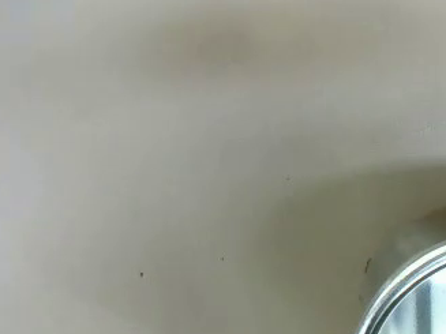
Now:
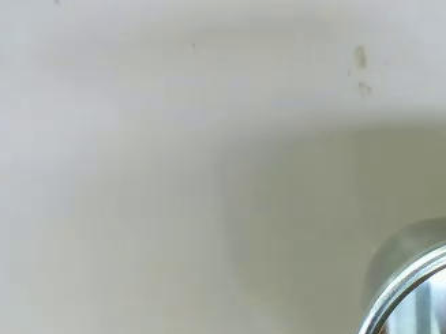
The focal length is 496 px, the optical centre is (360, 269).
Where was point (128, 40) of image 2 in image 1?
[57, 265]
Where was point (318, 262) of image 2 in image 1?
out of view
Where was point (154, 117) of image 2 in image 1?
out of view
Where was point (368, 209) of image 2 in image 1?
out of view
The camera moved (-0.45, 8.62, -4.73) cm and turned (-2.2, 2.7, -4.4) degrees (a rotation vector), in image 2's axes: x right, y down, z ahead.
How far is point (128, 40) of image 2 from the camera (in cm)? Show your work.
Same point in image 1: (57, 265)
Lens distortion: too large to triangulate
Depth by eye ≈ 18.5 cm
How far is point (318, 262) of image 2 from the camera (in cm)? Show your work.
Same point in image 1: out of view, so can't triangulate
Depth by eye ≈ 22.9 cm
